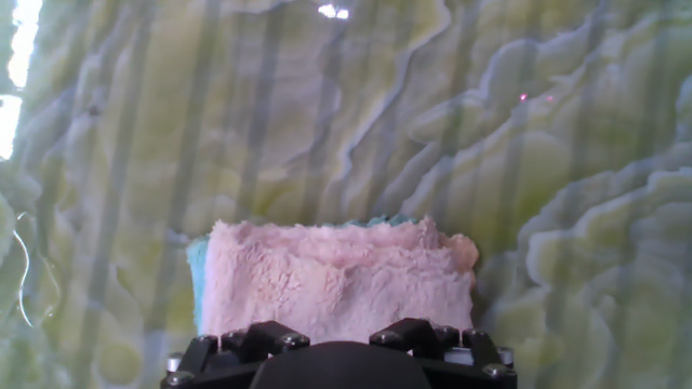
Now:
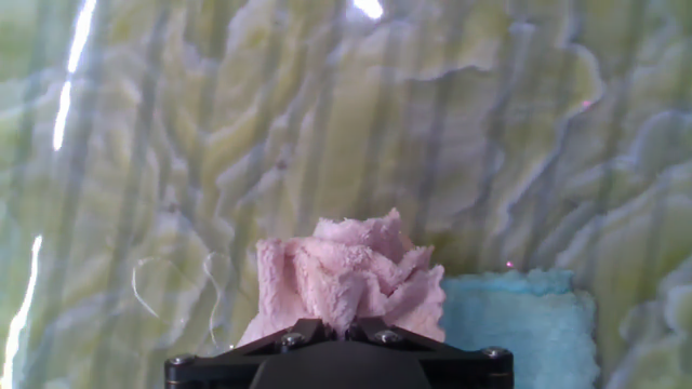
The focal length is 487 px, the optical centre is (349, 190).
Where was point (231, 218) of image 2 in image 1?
[38, 173]
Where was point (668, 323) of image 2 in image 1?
[531, 275]
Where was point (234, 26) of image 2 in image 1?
out of view
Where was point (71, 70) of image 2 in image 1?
out of view
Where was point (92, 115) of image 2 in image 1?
out of view
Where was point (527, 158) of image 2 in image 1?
[367, 96]
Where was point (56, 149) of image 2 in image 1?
out of view
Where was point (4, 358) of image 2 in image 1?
out of view
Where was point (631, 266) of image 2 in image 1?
[487, 212]
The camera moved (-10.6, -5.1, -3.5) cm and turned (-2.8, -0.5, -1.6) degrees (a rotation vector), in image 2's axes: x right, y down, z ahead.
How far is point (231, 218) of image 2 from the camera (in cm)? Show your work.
Same point in image 1: (38, 173)
Lens distortion: small
Corrected for the turn = (38, 173) rotated by (2.8, 0.5, 1.6) degrees = (44, 141)
Parallax in x = 44 - 231 = -187 px
Pixels from centre = 44 - 349 = -305 px
Depth = (focal length * move right - pixels from centre * move ahead) / parallax = (487 * (-10.6) - (-305) * (-3.5)) / (-187) = (-5162.2 - 1067.5) / (-187) = -6229.7 / (-187) = 33.3 cm
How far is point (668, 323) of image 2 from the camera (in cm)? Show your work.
Same point in image 1: (531, 275)
Lens distortion: small
Corrected for the turn = (531, 275) rotated by (2.8, 0.5, 1.6) degrees = (532, 256)
Parallax in x = 532 - 668 = -136 px
Pixels from centre = 532 - 349 = 183 px
Depth = (focal length * move right - pixels from centre * move ahead) / parallax = (487 * (-10.6) - 183 * (-3.5)) / (-136) = (-5162.2 - (-640.5)) / (-136) = -4521.7 / (-136) = 33.2 cm
